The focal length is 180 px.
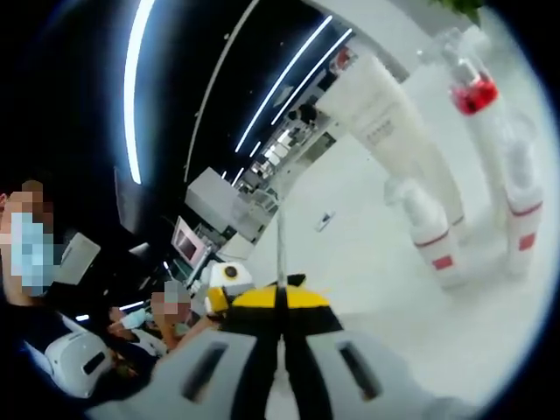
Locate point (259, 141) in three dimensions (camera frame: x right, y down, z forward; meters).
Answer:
(-0.593, -1.984, 5.272)

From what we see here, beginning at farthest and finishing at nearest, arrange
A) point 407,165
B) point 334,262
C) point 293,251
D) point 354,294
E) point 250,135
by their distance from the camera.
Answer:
point 250,135 → point 293,251 → point 334,262 → point 354,294 → point 407,165

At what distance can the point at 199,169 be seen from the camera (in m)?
4.982

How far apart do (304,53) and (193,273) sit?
16.456 feet

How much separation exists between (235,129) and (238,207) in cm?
221.7

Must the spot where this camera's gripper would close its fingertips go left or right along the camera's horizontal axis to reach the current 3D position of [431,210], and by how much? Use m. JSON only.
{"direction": "right", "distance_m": 0.075}

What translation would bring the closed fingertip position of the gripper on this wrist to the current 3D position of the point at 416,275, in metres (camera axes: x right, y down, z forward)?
(0.135, 0.018, 0.019)

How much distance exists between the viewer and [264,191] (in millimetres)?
3715

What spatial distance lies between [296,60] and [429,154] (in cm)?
498.3

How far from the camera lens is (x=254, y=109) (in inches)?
175.43

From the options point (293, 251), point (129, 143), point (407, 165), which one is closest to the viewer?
point (407, 165)

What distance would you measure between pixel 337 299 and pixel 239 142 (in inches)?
214.57

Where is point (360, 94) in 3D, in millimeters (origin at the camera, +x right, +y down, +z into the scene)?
(53, -74, 95)

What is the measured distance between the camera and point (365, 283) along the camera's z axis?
0.674 ft

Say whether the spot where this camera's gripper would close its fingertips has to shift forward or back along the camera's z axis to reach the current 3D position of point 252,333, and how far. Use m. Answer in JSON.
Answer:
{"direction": "back", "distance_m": 0.068}

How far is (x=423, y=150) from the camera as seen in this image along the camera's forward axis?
92 millimetres

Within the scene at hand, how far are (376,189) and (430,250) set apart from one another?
27.6cm

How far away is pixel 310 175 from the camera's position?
1.004m

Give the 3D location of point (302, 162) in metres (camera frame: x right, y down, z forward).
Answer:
(0.391, -0.759, 3.032)

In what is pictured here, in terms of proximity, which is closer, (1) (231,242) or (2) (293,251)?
(2) (293,251)

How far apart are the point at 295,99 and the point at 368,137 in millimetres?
5561

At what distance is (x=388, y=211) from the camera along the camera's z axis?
0.850ft

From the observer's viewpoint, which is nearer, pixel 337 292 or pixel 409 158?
pixel 409 158

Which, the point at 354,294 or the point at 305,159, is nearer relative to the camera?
the point at 354,294

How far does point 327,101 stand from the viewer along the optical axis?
11.1cm

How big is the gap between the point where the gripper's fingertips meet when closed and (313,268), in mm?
232

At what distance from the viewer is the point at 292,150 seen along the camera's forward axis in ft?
16.483
